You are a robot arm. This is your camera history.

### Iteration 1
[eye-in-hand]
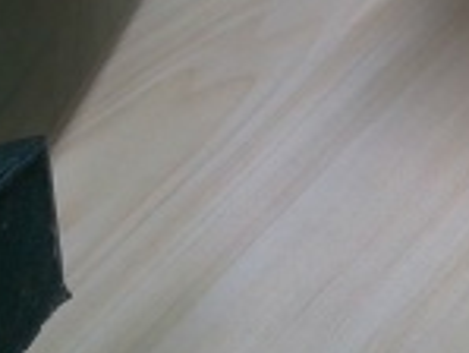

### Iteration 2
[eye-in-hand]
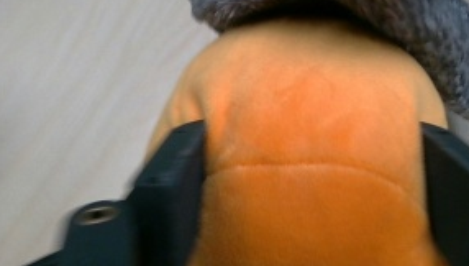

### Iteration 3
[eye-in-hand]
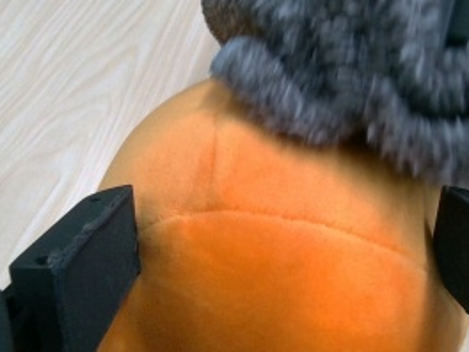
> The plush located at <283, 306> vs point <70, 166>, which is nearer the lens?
plush located at <283, 306>
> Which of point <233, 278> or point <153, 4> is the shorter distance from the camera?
point <233, 278>
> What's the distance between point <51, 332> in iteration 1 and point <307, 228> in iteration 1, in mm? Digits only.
72
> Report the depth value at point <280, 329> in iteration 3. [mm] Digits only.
85
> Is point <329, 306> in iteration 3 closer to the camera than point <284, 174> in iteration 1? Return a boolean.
true
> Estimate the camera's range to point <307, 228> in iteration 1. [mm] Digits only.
197
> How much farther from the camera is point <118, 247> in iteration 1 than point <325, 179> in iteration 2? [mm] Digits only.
124
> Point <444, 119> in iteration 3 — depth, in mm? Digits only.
93
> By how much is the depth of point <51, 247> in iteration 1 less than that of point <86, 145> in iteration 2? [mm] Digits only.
155
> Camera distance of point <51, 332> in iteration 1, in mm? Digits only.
186
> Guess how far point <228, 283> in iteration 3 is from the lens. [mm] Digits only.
87
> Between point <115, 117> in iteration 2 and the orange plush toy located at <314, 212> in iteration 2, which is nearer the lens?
orange plush toy located at <314, 212> in iteration 2
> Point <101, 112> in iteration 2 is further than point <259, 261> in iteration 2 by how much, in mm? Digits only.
187
